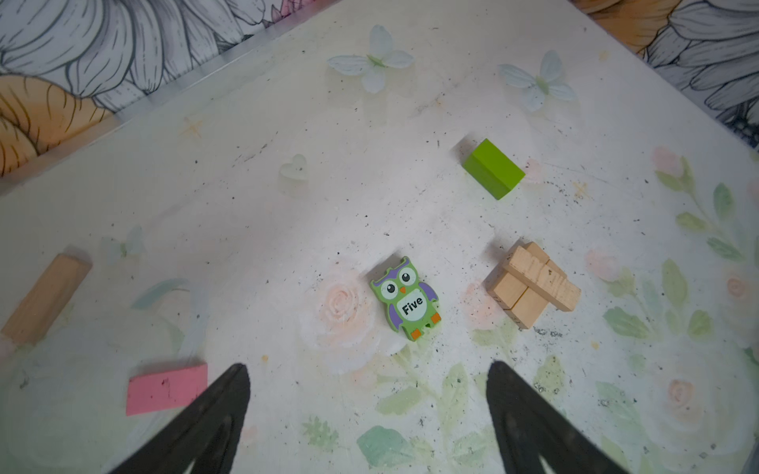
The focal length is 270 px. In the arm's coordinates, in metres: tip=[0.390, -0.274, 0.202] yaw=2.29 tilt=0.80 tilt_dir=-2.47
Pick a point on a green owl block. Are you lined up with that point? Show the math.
Green owl block: pixel (407, 295)
Going straight down, the gripper lands at: (357, 346)
Error right in the picture ≈ 0.049 m
Error up in the picture ≈ 0.045 m
Picture right, in the arm's axes = (cos(yaw), sin(yaw)) = (cos(2.29), sin(2.29)) = (-0.659, 0.752)
Picture up, in the arm's axes = (-sin(yaw), cos(yaw)) = (-0.752, -0.659)
Move = error right × picture right + error up × picture up = 0.049 × (-0.659, 0.752) + 0.045 × (-0.752, -0.659) = (-0.066, 0.007) m
Goal = tip + move = (0.390, -0.274) + (-0.066, 0.007) = (0.324, -0.267) m
Distance to move = √((-0.066)² + 0.007²) = 0.066 m
Lined up (within 0.02 m)? 0.066 ≥ 0.02, so no
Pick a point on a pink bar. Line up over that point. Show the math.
Pink bar: pixel (164, 390)
Going straight down, the gripper lands at: (357, 346)
Error right in the picture ≈ -0.171 m
Error up in the picture ≈ -0.033 m
Picture right, in the arm's axes = (cos(yaw), sin(yaw)) = (cos(2.29), sin(2.29)) = (-0.659, 0.752)
Picture up, in the arm's axes = (-sin(yaw), cos(yaw)) = (-0.752, -0.659)
Move = error right × picture right + error up × picture up = -0.171 × (-0.659, 0.752) + (-0.033) × (-0.752, -0.659) = (0.138, -0.107) m
Goal = tip + move = (0.390, -0.274) + (0.138, -0.107) = (0.528, -0.381) m
Distance to move = √(0.138² + (-0.107)²) = 0.175 m
Lined up already (within 0.02 m)? 0.175 ≥ 0.02, so no
